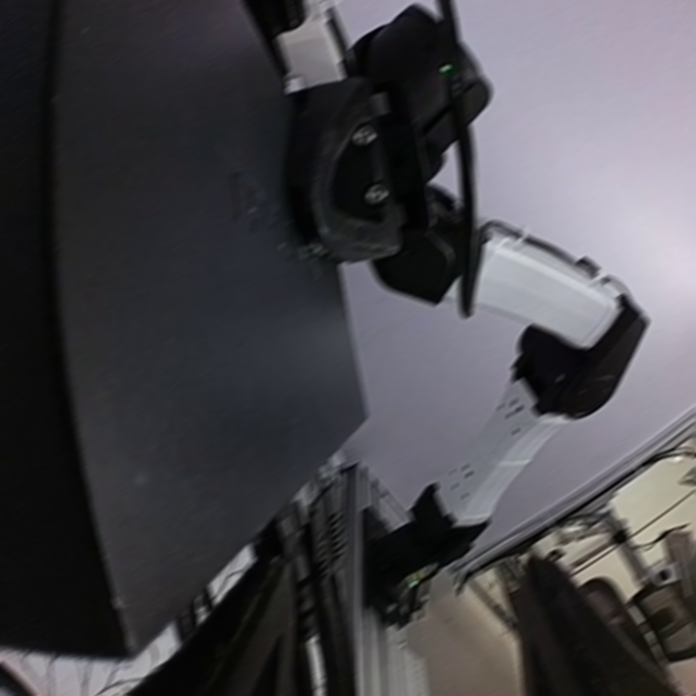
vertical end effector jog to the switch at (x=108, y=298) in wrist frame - Up 7.1cm.
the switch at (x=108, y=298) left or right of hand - Left.
